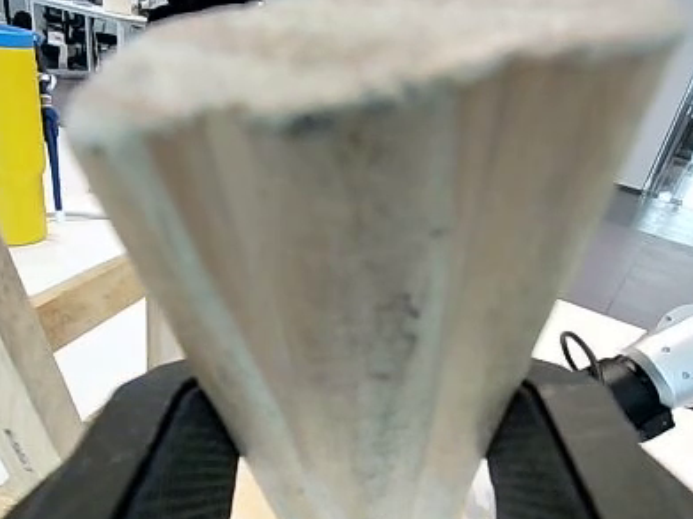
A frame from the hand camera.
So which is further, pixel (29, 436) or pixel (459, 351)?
Pixel (29, 436).

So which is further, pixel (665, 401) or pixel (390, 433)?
Pixel (665, 401).

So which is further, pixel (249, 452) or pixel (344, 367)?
Pixel (249, 452).

